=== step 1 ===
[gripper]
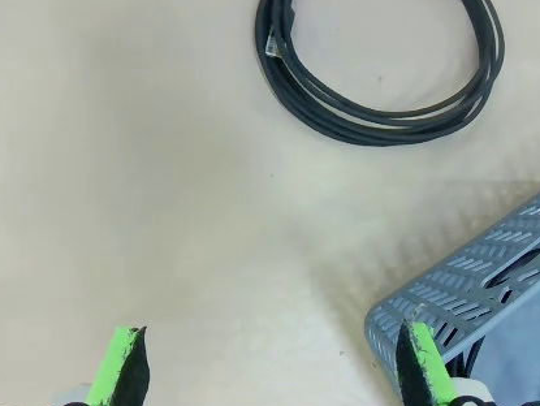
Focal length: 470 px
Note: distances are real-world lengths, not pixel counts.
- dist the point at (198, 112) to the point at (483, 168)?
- about 202mm
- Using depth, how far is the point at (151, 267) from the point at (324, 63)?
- about 176mm
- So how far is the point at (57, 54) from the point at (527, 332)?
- about 400mm
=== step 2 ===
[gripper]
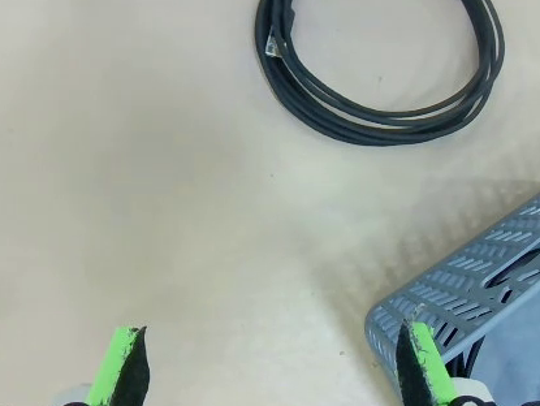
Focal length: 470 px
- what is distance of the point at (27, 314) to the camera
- about 291mm
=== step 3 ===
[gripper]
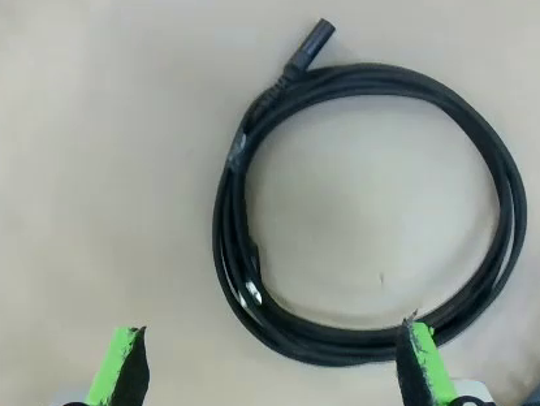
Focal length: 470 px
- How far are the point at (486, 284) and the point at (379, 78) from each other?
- about 127mm
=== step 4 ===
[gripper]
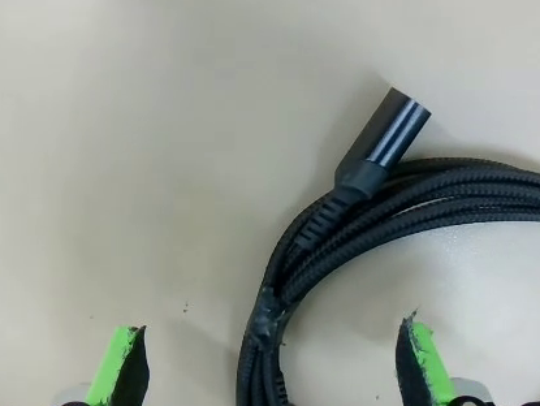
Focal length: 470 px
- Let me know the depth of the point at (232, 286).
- about 160mm
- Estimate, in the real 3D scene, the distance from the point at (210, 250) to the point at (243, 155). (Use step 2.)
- about 65mm
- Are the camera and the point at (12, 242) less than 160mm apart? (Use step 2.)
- no
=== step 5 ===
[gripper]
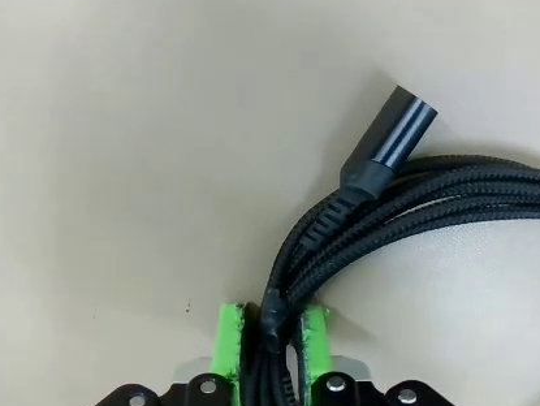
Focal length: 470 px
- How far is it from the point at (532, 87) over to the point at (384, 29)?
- about 53mm
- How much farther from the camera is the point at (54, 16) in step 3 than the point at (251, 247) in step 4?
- 108mm
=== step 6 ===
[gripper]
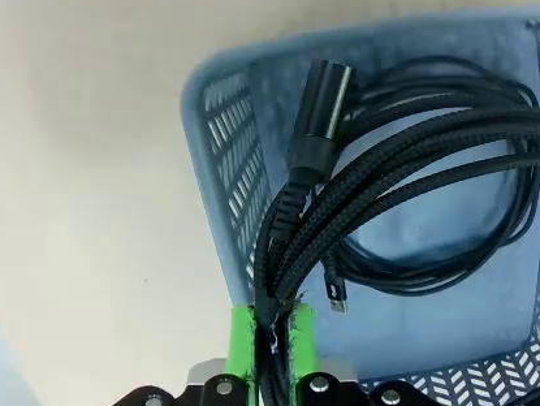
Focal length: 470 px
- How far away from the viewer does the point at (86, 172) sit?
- about 332mm
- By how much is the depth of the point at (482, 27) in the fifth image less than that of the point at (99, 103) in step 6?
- 183mm
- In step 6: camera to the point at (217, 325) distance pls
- about 379mm
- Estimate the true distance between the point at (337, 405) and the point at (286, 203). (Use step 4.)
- about 85mm
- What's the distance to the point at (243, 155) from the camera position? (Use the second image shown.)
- about 300mm
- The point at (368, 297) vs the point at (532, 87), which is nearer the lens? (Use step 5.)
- the point at (532, 87)
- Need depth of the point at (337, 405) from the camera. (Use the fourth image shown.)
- about 172mm
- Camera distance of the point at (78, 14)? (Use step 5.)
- about 133mm
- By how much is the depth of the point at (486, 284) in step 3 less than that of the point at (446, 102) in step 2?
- 53mm
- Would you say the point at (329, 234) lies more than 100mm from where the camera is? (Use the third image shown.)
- yes
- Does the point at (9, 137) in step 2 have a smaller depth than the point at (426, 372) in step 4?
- no
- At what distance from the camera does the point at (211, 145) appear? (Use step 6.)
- about 198mm
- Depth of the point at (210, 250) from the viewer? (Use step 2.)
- about 300mm
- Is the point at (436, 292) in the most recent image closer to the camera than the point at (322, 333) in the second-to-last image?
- no
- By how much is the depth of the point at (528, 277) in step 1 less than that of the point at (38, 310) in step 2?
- 87mm
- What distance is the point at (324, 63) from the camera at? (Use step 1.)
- about 302mm
